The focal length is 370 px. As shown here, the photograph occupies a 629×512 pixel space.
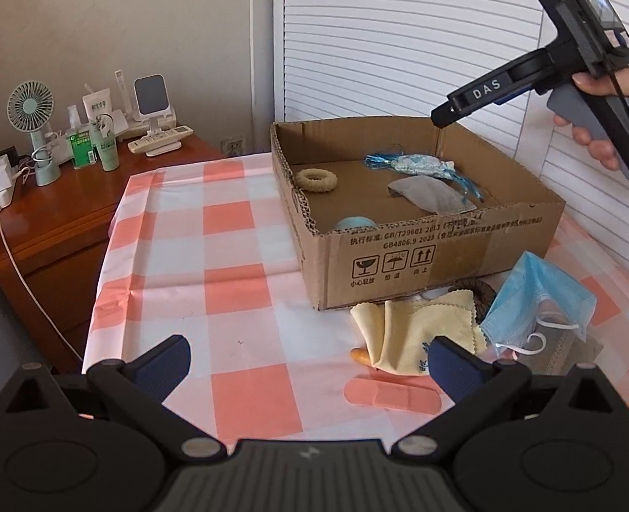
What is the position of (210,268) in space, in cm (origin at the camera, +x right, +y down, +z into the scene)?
(-9.7, 1.2, 33.4)

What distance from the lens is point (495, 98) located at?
219 millimetres

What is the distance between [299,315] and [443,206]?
0.629 feet

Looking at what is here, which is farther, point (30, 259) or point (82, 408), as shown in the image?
point (30, 259)

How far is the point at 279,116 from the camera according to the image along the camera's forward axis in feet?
3.55

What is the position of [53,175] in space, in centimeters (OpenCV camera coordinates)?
(-52.6, -16.0, 59.4)

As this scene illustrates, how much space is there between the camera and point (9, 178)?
51.5 centimetres

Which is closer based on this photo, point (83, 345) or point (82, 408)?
point (82, 408)

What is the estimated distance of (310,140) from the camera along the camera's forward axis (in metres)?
0.46

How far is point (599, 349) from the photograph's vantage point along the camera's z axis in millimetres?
237

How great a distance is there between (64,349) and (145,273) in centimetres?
44.0

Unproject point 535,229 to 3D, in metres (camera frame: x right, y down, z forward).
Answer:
(0.207, -0.024, 0.301)

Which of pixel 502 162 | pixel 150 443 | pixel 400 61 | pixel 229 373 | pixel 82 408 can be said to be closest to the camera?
pixel 150 443

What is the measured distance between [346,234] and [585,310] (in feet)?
0.64

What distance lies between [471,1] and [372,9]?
0.793ft

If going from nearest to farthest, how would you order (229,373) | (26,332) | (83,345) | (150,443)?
(150,443) → (229,373) → (26,332) → (83,345)

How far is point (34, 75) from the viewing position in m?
0.60

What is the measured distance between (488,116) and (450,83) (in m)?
0.10

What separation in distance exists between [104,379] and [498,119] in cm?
65.8

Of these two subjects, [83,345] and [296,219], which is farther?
[83,345]

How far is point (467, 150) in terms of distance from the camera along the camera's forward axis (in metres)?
0.45

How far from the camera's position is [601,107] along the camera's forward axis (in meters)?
0.18

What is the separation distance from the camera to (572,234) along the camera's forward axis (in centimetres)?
38.2
